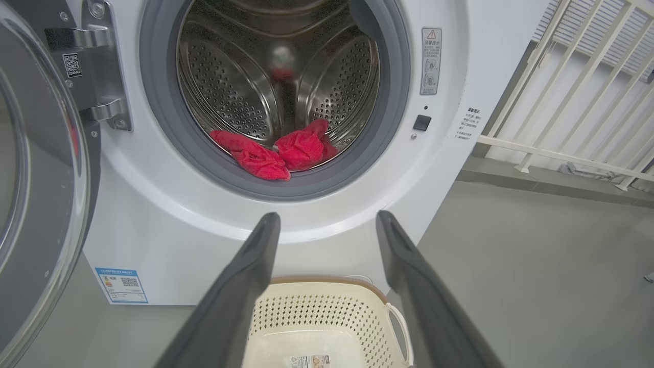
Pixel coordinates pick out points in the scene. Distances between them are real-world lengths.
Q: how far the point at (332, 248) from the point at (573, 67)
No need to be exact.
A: roughly 1781 millimeters
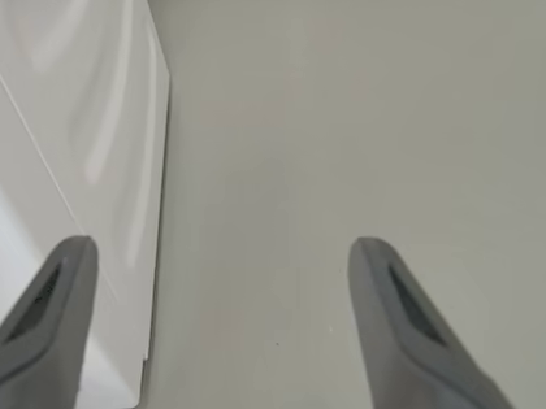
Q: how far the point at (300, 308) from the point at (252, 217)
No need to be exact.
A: roughly 119 millimeters
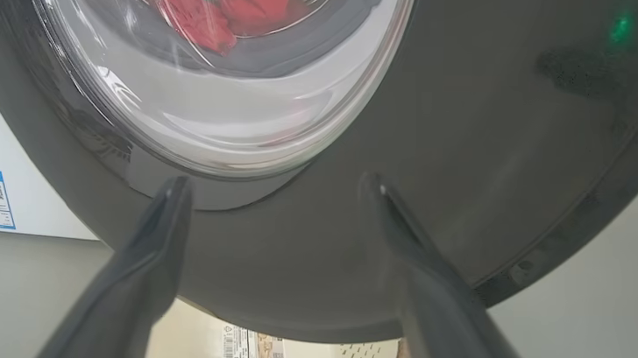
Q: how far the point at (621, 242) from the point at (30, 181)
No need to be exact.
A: roughly 1152 millimeters
